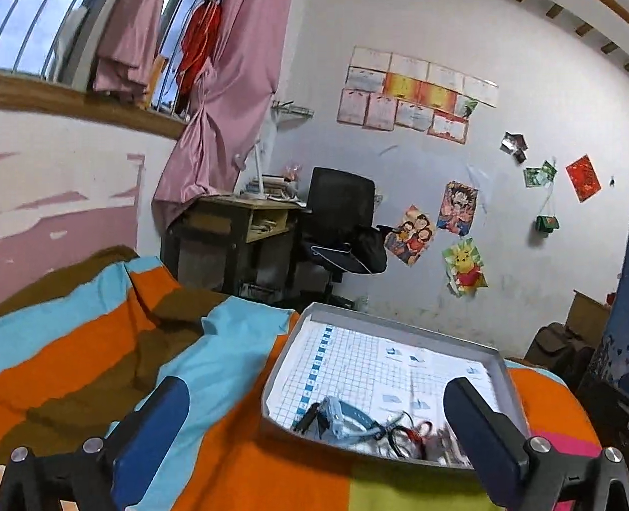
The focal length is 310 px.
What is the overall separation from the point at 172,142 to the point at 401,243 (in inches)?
63.54

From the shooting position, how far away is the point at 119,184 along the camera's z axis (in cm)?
84.8

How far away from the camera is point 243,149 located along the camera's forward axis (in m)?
1.550

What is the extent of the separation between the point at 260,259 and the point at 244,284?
235 mm

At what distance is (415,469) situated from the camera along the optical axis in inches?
10.33

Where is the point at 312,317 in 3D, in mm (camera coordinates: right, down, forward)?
(-3, 102, 500)

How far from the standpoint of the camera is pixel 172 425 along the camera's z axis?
0.086m

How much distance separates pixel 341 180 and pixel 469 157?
955 mm

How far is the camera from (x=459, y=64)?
6.029 feet

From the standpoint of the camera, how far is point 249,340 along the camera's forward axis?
1.819 feet

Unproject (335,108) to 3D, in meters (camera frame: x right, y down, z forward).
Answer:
(0.147, -1.079, 2.069)

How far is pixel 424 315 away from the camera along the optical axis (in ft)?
7.064

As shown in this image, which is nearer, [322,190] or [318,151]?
[322,190]

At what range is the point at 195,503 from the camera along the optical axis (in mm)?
219

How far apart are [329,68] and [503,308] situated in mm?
2249

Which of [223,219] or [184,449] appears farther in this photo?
[223,219]

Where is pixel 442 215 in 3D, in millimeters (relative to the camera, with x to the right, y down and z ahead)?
(898, -300, 2042)

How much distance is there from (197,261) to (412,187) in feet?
5.004

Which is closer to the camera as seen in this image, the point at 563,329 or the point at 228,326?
the point at 228,326

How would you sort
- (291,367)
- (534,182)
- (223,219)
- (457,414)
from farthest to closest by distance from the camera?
(534,182)
(223,219)
(291,367)
(457,414)

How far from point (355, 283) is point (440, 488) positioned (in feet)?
6.465

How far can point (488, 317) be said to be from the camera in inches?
80.89

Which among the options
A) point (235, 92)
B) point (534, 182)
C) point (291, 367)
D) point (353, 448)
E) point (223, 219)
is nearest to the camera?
point (353, 448)
